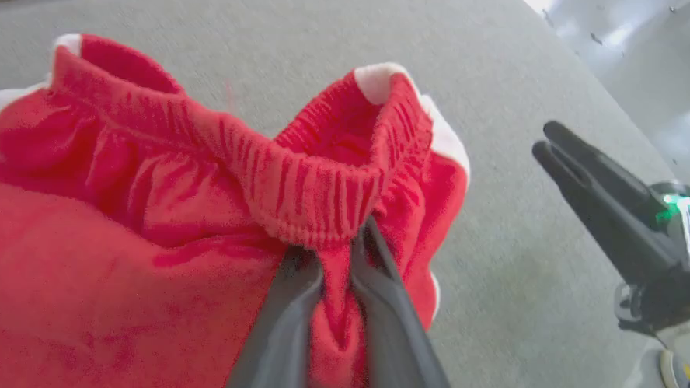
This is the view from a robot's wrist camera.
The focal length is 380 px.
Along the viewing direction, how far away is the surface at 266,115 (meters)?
0.259 meters.

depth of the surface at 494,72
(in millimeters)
397 millimeters.

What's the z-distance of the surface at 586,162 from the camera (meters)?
0.243 meters.

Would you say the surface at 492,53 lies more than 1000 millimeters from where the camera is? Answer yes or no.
No.

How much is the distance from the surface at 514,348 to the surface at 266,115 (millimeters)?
244 millimeters.

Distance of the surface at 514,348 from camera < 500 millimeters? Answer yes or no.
Yes.

